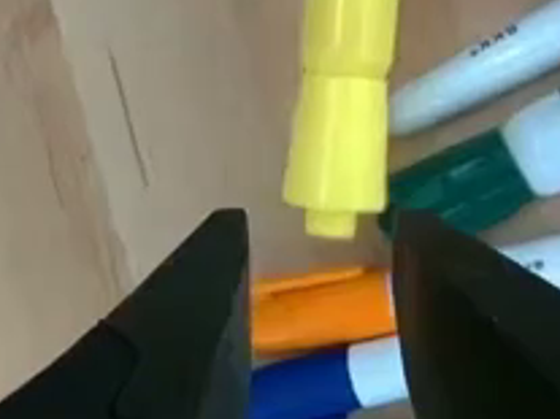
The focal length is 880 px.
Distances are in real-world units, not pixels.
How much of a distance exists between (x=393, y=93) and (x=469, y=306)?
0.106 metres

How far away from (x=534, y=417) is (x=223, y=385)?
25mm

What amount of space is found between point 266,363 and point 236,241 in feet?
0.312

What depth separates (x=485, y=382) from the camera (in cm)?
7.9

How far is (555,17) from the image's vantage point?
0.161 m

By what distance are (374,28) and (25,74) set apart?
0.106 metres

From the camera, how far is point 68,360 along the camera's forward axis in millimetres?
70

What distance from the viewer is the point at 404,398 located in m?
0.174

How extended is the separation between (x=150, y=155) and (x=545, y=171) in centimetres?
8.9

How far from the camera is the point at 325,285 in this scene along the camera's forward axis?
0.582 feet

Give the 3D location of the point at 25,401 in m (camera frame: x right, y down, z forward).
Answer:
(-0.018, 0.013, 0.064)

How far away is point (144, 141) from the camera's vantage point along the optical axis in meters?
0.203

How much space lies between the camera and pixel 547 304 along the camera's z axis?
0.080m

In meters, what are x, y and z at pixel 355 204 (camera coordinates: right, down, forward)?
(0.013, -0.001, 0.149)

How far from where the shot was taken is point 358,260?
18.2cm

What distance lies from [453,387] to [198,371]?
30mm

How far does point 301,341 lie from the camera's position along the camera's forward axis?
0.180 metres

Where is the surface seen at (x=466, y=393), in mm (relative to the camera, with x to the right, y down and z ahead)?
(17, 17, 84)
